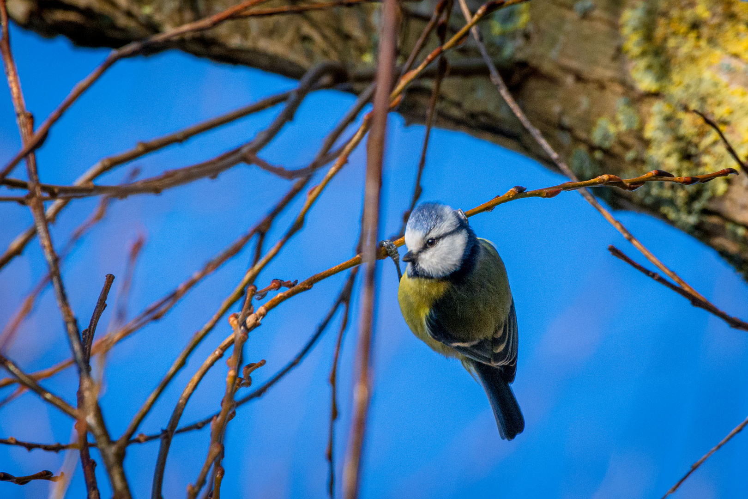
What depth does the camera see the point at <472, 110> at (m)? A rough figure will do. ~0.35m
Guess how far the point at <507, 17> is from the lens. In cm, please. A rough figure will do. ~34cm
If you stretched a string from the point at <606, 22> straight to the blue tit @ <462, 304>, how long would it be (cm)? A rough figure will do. ~14cm
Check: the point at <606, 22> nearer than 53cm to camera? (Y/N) Y
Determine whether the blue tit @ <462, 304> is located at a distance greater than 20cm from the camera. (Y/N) Y
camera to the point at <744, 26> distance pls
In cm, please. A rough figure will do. ~30cm
